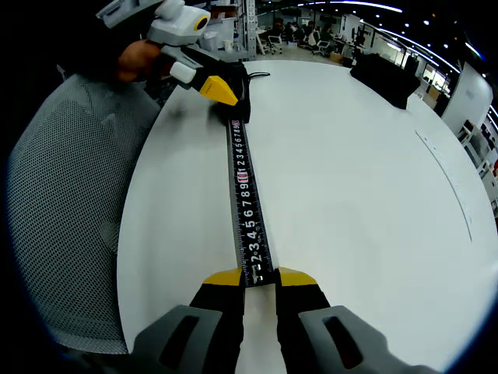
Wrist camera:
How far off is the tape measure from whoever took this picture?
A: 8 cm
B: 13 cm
B: 13 cm
